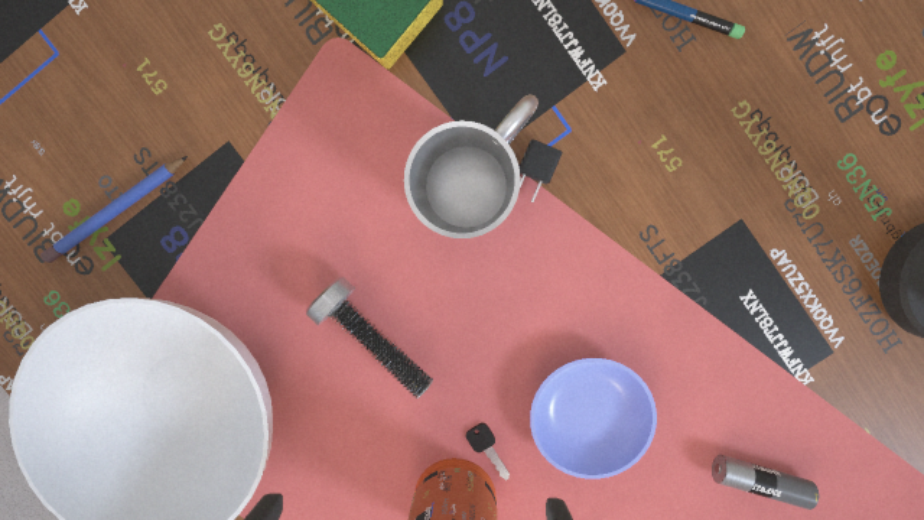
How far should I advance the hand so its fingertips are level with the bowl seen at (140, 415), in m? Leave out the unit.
0.264
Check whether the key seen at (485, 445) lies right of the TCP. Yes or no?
Yes
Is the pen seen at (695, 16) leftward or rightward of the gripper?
right
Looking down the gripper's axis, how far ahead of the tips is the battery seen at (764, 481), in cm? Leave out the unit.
23.0
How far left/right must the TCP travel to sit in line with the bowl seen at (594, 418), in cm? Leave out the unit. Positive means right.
11.3
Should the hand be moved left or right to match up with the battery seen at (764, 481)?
right
